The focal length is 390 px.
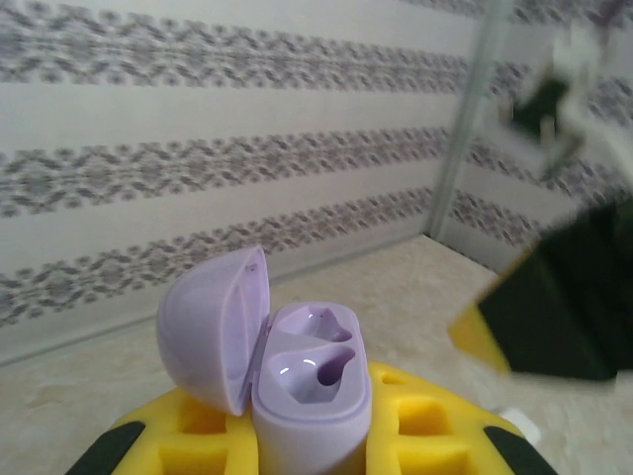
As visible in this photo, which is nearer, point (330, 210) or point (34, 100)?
point (34, 100)

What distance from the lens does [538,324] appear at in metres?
0.157

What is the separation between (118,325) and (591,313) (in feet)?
1.766

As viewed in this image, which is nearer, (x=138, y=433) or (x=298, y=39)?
(x=138, y=433)

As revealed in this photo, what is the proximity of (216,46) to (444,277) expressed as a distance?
1.790 feet

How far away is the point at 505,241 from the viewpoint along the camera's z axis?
0.811 meters

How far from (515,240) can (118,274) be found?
2.413ft

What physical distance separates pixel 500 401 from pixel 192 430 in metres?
0.516

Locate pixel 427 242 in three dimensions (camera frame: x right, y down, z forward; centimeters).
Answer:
(25.9, 0.5, 85.6)

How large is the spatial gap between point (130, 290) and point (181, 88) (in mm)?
274

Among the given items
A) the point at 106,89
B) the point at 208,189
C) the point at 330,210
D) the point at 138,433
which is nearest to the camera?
the point at 138,433

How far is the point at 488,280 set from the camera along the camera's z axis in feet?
2.422

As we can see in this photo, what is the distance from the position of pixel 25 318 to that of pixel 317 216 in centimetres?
44.6

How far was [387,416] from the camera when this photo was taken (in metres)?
0.065

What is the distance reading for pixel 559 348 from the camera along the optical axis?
0.154m

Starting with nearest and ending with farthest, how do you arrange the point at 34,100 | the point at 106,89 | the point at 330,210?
the point at 34,100
the point at 106,89
the point at 330,210

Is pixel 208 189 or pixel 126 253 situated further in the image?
pixel 208 189

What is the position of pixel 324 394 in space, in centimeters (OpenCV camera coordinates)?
(0.3, 2.7, 6.9)

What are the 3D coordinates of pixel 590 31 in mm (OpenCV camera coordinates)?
(101, -75, 138)

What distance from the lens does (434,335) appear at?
57.9 cm

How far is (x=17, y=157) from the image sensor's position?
0.388m

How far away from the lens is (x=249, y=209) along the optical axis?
596 mm

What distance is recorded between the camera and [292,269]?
0.710 metres
